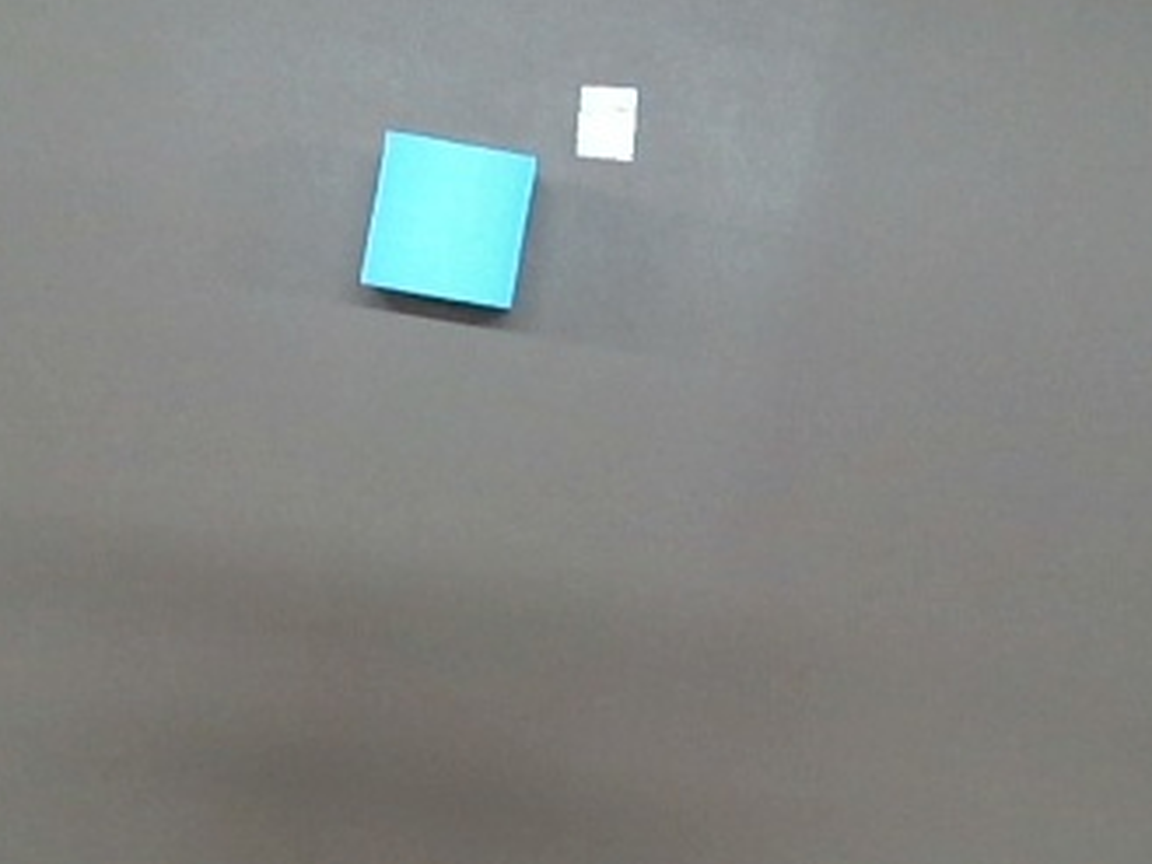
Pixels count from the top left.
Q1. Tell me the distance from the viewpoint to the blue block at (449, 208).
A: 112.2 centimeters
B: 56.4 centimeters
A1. B

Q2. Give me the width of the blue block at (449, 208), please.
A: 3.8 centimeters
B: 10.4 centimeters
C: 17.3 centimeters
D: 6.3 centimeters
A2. D

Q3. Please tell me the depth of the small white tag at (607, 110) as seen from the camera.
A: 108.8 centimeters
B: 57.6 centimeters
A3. B

